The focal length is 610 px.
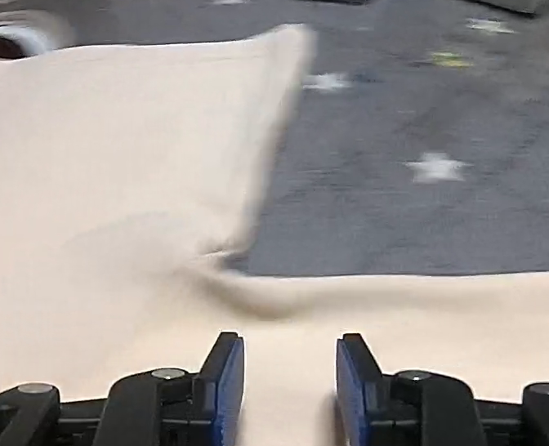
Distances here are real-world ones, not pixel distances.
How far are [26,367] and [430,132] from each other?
209mm

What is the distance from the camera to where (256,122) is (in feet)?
0.954

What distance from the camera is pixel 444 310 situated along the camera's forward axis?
201mm

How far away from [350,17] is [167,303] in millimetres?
264

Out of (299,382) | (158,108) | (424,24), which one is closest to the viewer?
(299,382)

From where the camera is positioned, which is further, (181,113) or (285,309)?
(181,113)

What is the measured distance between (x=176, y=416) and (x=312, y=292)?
0.385 ft

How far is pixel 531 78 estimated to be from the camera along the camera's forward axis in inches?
12.53

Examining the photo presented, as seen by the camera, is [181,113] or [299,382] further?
[181,113]

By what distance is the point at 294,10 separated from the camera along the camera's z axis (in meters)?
0.412

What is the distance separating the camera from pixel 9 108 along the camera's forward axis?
1.133ft

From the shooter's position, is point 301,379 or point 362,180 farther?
point 362,180

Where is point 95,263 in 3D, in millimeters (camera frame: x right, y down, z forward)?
(-72, 16, 236)

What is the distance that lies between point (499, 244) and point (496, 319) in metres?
0.044

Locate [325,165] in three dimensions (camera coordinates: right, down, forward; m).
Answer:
(0.023, -0.026, 0.277)

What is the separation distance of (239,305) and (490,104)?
0.180 m

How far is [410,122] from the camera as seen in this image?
29.6cm

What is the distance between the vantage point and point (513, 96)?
30.6 centimetres

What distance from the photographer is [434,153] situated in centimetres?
27.6

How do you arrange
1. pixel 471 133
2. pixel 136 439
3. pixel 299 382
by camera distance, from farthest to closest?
pixel 471 133, pixel 299 382, pixel 136 439

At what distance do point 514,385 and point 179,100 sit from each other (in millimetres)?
225

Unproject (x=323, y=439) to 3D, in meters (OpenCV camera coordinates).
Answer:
(0.014, 0.064, 0.172)

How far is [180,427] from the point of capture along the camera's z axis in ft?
0.306
